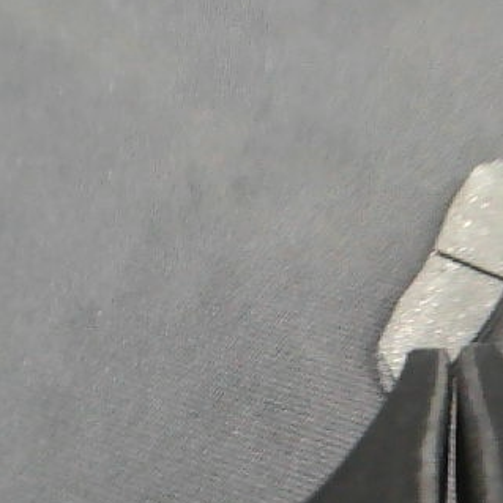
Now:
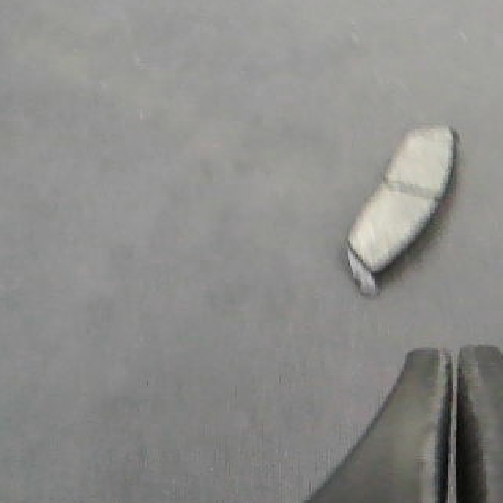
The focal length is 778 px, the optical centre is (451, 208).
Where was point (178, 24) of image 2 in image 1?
out of view
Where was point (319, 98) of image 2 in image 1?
[350, 78]
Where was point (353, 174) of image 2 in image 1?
[393, 214]
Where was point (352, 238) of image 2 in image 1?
[385, 334]
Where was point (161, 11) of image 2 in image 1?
out of view
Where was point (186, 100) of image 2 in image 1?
[171, 66]
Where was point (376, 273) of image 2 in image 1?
hidden
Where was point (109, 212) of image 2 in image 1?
[67, 244]
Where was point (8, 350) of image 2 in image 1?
out of view
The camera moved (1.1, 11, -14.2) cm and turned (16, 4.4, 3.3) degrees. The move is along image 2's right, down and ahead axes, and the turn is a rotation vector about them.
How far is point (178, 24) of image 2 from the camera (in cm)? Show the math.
Match in image 1: out of view, so can't triangulate
Estimated depth ≈ 53.5 cm
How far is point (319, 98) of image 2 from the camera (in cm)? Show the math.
Match in image 1: (350, 78)
Lens distortion: small
Without the rotation = (350, 78) rotated by (-16, -4.4, -3.3) degrees = (288, 304)
Shift in y = 304 − 98 = 206 px
Pixels from centre = 304 − 208 = 96 px
Depth = (focal length × move down − pixels from centre × move ahead) ÷ shift = (778 × 11 − 96 × (-14.2)) ÷ 206 = (8558 − (-1363.2)) ÷ 206 = 9921.2 ÷ 206 = 48.2 cm
